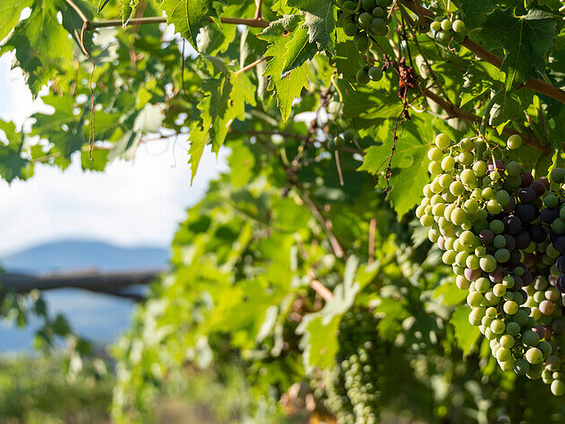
the ripening grape bunch near (x=556, y=265) camera distance - 77.3 centimeters
distance camera to the spot at pixel (x=18, y=15) - 104.8 centimeters
the green vine leaf near (x=288, y=59) camera distance - 80.8 centimeters
